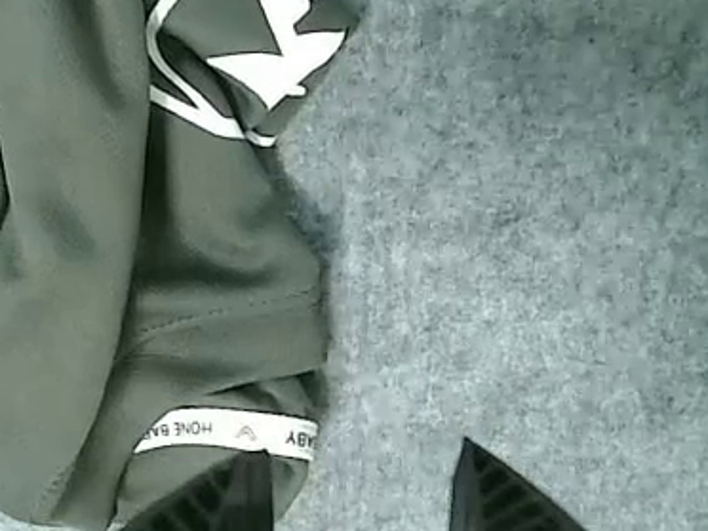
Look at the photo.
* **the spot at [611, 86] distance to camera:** 0.22 m
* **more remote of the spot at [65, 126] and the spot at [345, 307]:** the spot at [345, 307]
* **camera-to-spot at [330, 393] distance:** 0.23 m
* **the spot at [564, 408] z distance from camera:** 0.23 m
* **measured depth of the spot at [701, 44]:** 0.21 m
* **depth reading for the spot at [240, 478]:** 0.12 m
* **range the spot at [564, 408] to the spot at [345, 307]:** 0.06 m
